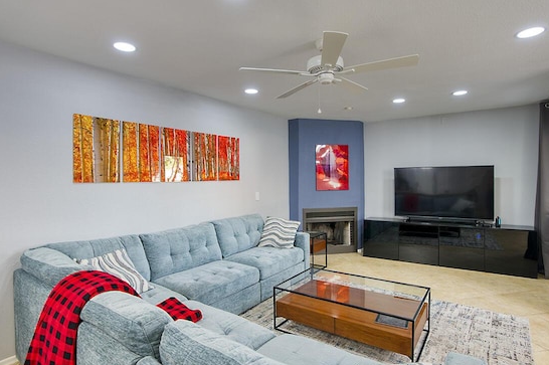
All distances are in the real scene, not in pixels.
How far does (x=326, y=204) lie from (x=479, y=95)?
9.42 feet

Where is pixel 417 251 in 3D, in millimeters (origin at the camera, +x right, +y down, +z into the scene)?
(2331, 1127, 4946)

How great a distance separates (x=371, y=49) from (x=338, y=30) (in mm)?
460

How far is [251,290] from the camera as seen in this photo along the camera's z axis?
3.22 m

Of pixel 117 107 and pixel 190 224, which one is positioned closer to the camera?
pixel 117 107

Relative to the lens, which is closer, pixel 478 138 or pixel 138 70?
pixel 138 70

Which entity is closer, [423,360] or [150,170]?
[423,360]

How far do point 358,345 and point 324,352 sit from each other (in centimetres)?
98

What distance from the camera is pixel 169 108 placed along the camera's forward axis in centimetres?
359

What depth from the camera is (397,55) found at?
2591 millimetres

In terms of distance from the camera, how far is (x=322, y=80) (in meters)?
2.32

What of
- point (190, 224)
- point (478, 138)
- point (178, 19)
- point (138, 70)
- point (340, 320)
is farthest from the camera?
point (478, 138)

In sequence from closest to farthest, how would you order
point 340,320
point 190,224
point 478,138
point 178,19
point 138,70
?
point 178,19, point 340,320, point 138,70, point 190,224, point 478,138

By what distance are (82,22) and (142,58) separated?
645 millimetres

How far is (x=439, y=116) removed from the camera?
5.21 m

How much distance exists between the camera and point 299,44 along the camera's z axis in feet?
7.83

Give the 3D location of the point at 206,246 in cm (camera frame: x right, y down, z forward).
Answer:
(-76, 73, 355)

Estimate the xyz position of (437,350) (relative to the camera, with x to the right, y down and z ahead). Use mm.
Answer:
(1314, 1349, 2445)

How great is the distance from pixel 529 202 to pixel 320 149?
3.33 m

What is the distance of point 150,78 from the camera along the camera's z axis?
3.28 meters

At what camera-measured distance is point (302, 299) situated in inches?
112

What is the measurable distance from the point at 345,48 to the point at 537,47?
1.57 meters

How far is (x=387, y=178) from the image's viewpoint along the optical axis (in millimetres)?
5722
